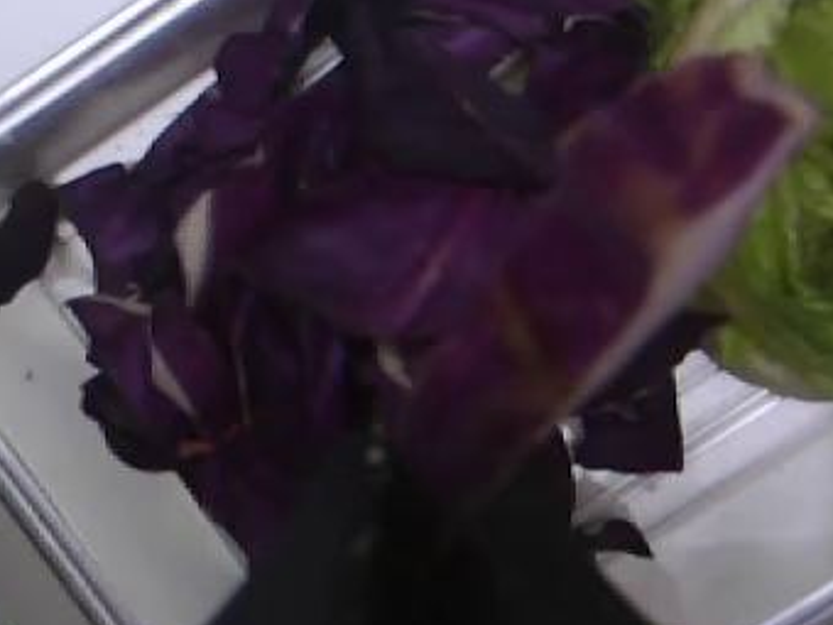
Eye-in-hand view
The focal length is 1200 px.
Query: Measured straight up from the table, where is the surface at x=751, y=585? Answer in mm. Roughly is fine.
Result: Relative to the table, the height of the surface at x=751, y=585 is 0mm.
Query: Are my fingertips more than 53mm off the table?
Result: yep
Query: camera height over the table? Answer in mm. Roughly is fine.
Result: The lens's height over the table is 220mm.
